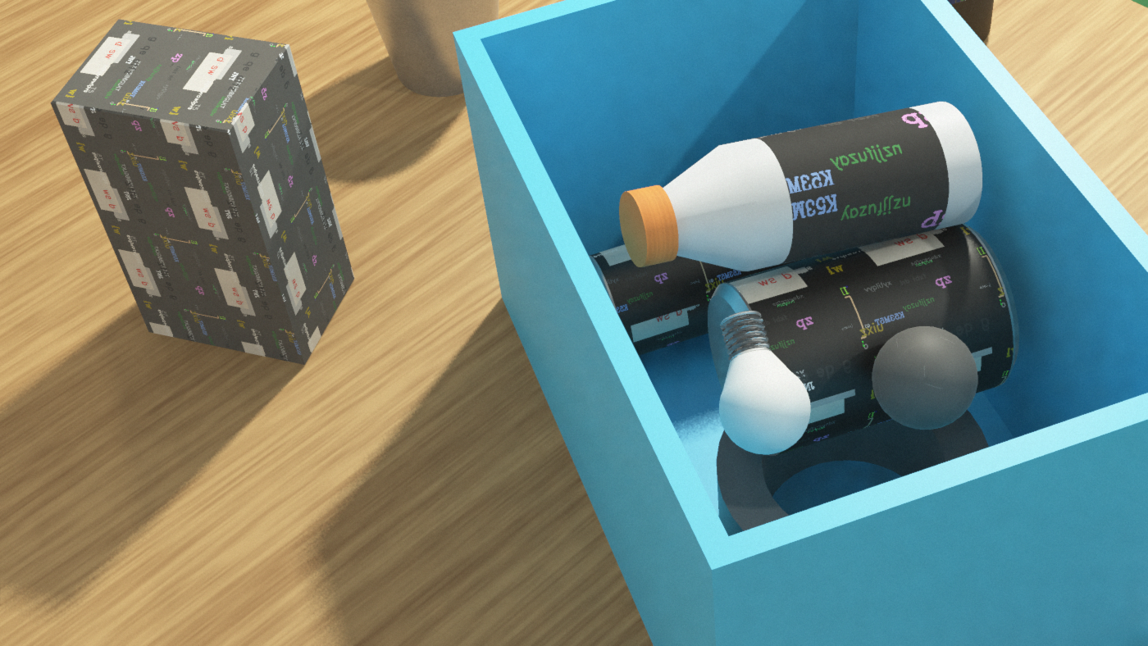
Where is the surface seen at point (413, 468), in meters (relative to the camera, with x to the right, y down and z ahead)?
(-0.075, 0.068, 0.770)

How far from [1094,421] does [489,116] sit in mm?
277

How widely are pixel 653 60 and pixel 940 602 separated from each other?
29.2 cm

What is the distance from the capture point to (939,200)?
0.644m

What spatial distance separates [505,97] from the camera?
0.680 meters

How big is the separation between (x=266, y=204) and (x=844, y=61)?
283 millimetres

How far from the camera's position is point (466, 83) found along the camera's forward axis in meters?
0.721

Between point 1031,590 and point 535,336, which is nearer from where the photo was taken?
point 1031,590

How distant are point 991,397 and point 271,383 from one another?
1.144ft

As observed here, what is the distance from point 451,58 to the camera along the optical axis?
926 mm

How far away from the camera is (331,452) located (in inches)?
30.76

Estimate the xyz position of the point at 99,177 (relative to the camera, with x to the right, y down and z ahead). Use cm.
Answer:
(-22.0, -6.8, 76.0)

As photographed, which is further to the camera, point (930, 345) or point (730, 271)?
point (730, 271)

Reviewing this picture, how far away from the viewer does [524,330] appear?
79.1cm

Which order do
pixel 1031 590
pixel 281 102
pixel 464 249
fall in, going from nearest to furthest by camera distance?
pixel 1031 590 → pixel 281 102 → pixel 464 249

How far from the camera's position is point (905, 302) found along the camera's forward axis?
0.648 metres

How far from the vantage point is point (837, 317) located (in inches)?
25.35
